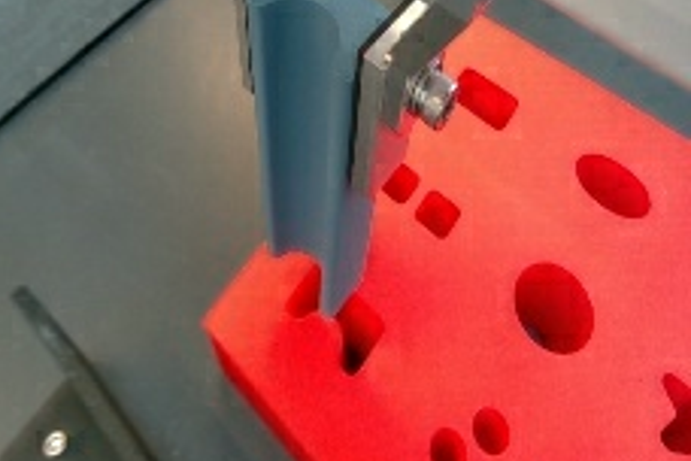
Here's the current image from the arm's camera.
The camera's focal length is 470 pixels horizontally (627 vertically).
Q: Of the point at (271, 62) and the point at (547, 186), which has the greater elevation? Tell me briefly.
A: The point at (271, 62) is higher.
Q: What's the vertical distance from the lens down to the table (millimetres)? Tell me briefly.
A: The camera is at 255 mm.
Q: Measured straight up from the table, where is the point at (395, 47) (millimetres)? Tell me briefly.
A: Its height is 182 mm.
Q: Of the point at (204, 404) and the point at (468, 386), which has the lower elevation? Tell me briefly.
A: The point at (204, 404) is lower.
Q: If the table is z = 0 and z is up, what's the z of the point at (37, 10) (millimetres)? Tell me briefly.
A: Its height is 29 mm.
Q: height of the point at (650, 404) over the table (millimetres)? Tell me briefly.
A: It's 49 mm up.
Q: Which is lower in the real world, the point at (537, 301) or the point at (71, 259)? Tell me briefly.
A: It's the point at (71, 259).
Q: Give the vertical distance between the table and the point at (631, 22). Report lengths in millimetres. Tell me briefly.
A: It's 212 mm up.
